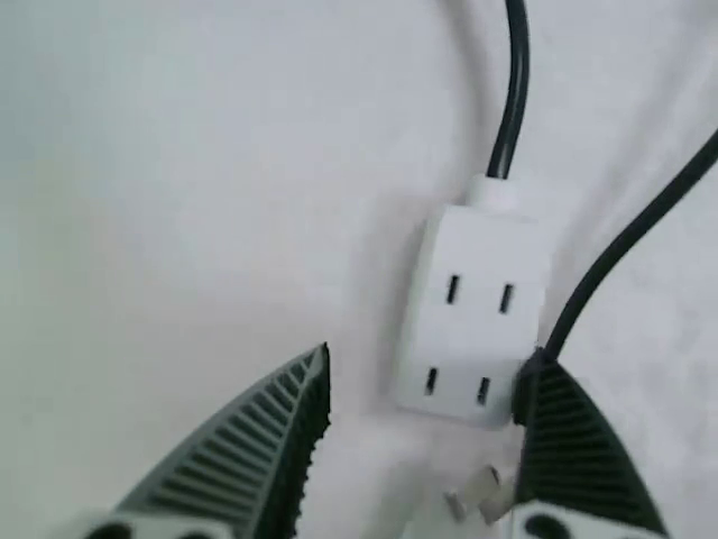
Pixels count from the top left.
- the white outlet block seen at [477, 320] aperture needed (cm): 3.3
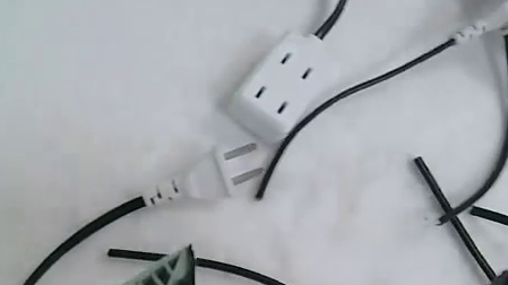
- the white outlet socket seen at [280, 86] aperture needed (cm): 3.1
